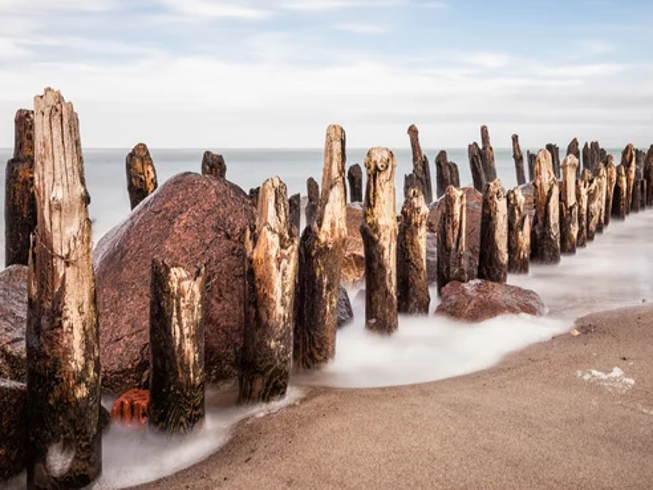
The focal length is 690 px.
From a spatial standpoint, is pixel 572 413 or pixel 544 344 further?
pixel 544 344

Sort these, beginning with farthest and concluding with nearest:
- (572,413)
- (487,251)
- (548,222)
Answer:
(548,222), (487,251), (572,413)

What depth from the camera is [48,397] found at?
3.38 metres

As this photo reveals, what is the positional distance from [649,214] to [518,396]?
1471 centimetres

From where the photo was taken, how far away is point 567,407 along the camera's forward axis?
13.5 feet

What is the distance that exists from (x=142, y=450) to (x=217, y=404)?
0.77 metres

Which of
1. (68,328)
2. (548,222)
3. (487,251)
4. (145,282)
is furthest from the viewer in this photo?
(548,222)

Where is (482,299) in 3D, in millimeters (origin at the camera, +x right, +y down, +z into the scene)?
(1497, 522, 6586)

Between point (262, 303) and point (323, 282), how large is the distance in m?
0.77

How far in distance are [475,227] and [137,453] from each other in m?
7.36

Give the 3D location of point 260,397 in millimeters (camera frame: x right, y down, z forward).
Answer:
(-413, 961, 4371)

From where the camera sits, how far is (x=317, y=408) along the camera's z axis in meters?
4.27

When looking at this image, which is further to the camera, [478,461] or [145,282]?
[145,282]

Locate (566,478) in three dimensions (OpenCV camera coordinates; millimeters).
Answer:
(1134, 1105, 3235)

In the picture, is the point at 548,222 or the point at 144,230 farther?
the point at 548,222

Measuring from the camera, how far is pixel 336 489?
3246mm

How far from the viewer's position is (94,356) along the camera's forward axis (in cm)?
346

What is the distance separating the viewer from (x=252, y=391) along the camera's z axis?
14.4 ft

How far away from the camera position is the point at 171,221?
5.22 m

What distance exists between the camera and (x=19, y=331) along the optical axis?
15.7 feet

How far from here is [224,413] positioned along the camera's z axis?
14.2ft

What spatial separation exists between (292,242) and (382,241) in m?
1.43

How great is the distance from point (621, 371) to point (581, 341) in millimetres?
945
